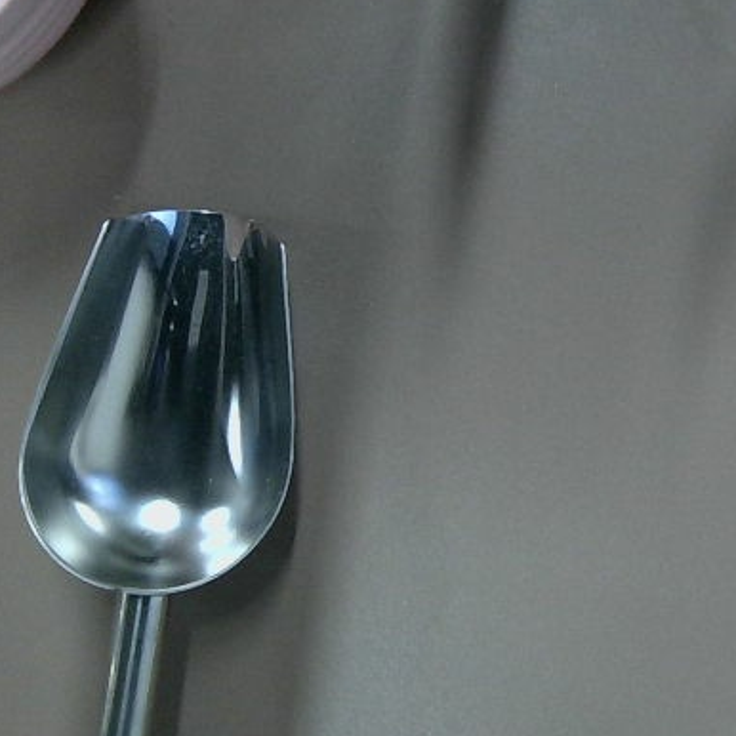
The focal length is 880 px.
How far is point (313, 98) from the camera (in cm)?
35.8
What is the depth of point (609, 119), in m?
0.362
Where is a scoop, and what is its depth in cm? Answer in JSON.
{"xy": [163, 397], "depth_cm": 33.6}
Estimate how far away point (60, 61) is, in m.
0.355
